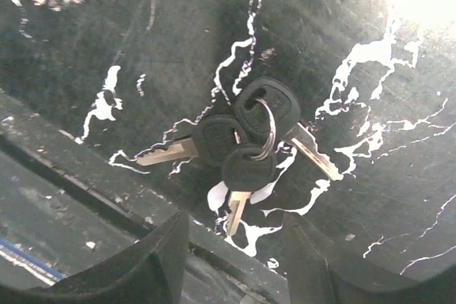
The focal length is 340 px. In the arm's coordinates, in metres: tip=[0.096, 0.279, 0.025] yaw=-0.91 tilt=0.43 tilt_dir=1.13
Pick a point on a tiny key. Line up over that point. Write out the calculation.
Tiny key: at (266, 90)
Going straight down, the gripper lands at: (241, 204)
Offset right in the image: about 0.010 m
Offset up in the image: about 0.054 m
Image right, in the arm's axes = (cos(yaw), sin(yaw)) = (cos(-0.91), sin(-0.91)) = (0.614, -0.790)
Image up, in the arm's axes = (-sin(yaw), cos(yaw)) = (0.790, 0.614)
Move = offset right * image right + offset up * image up = 0.010 * (0.614, -0.790) + 0.054 * (0.790, 0.614) = (0.049, 0.025) m
New position = tip + move = (0.096, 0.279) + (0.049, 0.025) = (0.145, 0.304) m
Length of the move = sqrt(0.049^2 + 0.025^2) = 0.055 m
Lined up to begin with (within 0.02 m)? 0.055 >= 0.02, so no
